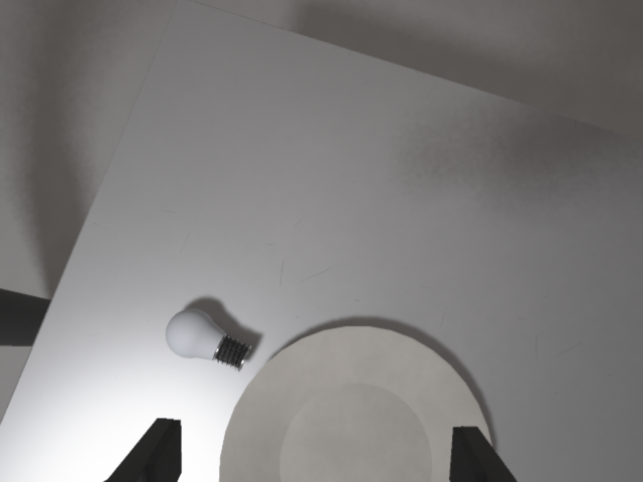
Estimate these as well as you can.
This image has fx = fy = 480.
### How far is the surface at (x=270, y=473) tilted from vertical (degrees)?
~72°

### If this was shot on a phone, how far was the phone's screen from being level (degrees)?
~14°

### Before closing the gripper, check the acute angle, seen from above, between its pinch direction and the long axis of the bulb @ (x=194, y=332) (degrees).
~23°

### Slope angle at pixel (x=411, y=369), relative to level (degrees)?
~22°

